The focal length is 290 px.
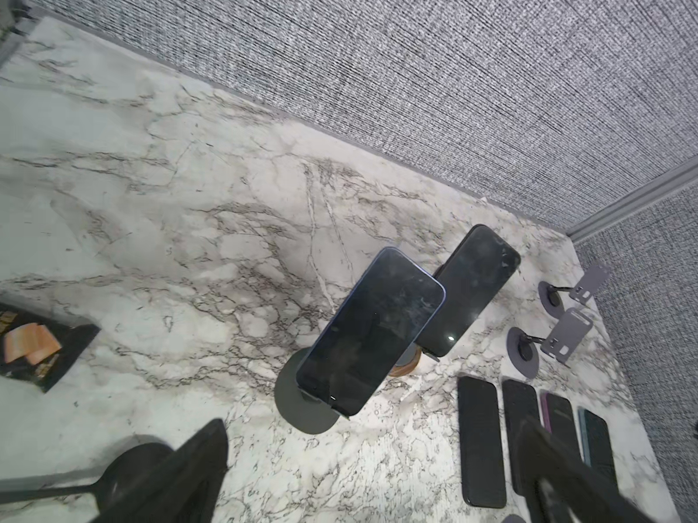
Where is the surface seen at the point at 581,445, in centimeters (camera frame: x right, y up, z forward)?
(39.7, -29.4, 46.8)

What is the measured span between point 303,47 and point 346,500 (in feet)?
1.784

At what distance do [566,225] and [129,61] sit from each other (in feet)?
3.262

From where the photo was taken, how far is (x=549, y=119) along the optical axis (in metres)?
0.543

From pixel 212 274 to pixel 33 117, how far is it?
0.741 ft

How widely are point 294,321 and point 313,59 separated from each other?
36.8 centimetres

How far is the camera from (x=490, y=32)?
42.9cm

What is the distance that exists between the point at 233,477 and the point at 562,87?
0.705 m

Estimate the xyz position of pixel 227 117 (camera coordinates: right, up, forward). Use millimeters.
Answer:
(-168, 188, 427)

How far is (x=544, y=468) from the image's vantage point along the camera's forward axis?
0.242ft

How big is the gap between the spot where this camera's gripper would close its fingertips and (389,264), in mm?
157

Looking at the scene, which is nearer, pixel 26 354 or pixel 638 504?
pixel 26 354

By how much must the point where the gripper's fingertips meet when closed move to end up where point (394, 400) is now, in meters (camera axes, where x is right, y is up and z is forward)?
(0.051, -0.111, 0.265)

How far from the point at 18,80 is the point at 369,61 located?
41.0 centimetres

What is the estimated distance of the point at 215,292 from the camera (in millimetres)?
323

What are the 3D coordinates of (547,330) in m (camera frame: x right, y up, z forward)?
(0.396, -0.129, 0.557)

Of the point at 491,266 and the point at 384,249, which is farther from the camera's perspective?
the point at 491,266

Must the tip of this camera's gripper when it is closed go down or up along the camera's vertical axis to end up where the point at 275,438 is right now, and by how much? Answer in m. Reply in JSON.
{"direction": "down", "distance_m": 0.111}

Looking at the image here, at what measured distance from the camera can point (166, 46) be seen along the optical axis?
43.1 cm

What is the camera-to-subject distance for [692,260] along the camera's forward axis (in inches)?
23.60

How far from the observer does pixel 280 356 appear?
0.324m

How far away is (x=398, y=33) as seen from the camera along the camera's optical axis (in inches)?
16.78

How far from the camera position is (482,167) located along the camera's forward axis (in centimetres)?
62.6

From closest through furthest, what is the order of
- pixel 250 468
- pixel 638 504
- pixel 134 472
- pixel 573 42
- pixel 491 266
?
pixel 134 472 → pixel 250 468 → pixel 491 266 → pixel 573 42 → pixel 638 504

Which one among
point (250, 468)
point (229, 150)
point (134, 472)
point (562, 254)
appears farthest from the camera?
point (562, 254)

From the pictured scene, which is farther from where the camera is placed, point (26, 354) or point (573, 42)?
point (573, 42)

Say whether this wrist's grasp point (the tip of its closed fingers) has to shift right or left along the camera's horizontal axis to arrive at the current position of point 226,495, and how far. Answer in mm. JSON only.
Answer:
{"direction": "left", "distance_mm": 112}
